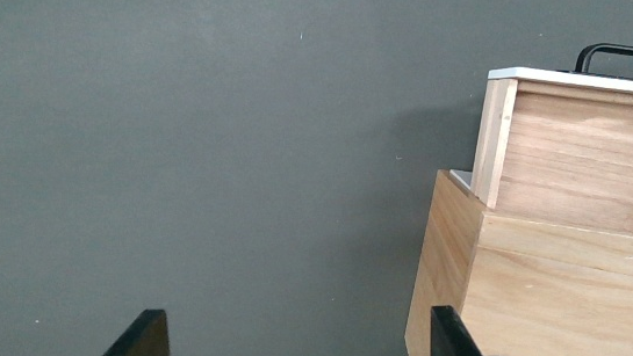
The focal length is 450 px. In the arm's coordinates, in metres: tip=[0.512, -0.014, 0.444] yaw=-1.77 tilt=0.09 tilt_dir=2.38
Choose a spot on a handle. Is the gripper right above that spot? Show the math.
Handle: at (603, 46)
Going straight down, the gripper lands at: (339, 157)
Error right in the picture ≈ 0.257 m
Error up in the picture ≈ 0.126 m
Picture right, in the arm's axes = (cos(yaw), sin(yaw)) = (cos(-1.77), sin(-1.77)) = (-0.198, -0.980)
Picture up, in the arm's axes = (-sin(yaw), cos(yaw)) = (0.980, -0.198)
Move = error right × picture right + error up × picture up = 0.257 × (-0.198, -0.980) + 0.126 × (0.980, -0.198) = (0.073, -0.277) m
Target = tip + move = (0.512, -0.014) + (0.073, -0.277) = (0.585, -0.291) m
Length of the move = √(0.073² + (-0.277)²) = 0.286 m
Lined up (within 0.02 m)? 0.286 ≥ 0.02, so no
